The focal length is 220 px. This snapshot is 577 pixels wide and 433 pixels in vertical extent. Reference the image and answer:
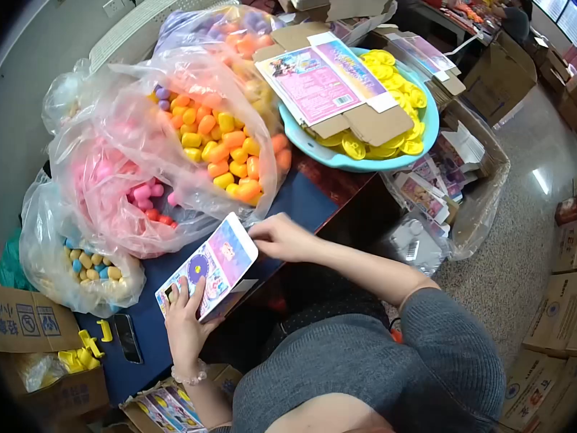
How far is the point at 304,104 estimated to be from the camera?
1.120ft

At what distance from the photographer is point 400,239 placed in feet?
1.861

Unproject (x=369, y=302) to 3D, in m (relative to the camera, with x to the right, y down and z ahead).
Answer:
(0.193, 0.212, 0.488)

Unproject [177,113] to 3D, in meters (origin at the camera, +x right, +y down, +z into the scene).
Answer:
(-0.272, -0.246, 0.452)

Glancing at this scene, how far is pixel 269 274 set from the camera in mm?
453

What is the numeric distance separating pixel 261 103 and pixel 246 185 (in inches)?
6.67

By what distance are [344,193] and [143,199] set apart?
48.4 centimetres

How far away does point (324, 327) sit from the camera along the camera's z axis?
0.297m

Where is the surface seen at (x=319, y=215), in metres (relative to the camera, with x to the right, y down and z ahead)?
(0.065, -0.002, 0.472)

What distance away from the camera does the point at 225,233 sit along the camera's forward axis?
1.291ft

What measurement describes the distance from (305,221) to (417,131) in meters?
0.295

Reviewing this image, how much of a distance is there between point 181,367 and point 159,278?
25.6 centimetres

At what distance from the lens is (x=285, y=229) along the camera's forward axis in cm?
34.3

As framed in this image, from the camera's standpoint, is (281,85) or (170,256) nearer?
(281,85)

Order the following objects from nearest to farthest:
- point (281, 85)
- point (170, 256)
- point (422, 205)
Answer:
1. point (281, 85)
2. point (170, 256)
3. point (422, 205)

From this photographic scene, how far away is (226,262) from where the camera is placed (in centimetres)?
36.6

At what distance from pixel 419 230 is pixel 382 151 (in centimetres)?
33.2

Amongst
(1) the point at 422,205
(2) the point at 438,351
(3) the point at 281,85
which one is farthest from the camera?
(1) the point at 422,205

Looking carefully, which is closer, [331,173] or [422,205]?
[331,173]

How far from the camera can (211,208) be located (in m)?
0.421

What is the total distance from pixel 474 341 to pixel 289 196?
1.426 feet

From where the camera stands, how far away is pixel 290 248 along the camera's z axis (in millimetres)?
331
